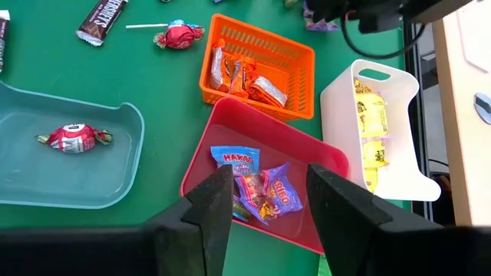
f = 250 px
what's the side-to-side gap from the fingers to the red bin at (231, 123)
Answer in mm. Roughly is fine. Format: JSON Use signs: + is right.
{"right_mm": -28}
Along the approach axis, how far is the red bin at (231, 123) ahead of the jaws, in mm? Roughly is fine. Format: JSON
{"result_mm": 217}
